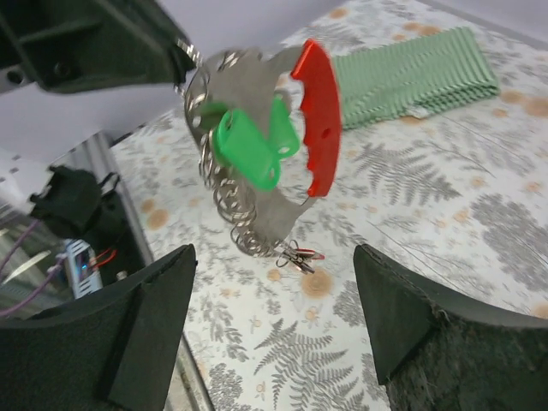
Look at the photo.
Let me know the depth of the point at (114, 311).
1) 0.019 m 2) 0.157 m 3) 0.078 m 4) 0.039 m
3
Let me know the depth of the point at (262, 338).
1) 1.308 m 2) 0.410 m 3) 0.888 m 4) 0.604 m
2
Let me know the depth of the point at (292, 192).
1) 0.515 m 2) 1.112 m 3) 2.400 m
1
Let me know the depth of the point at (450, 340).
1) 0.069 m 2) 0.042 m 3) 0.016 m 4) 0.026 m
1
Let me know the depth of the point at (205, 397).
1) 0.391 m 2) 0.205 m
1
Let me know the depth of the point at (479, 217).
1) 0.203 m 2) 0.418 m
2
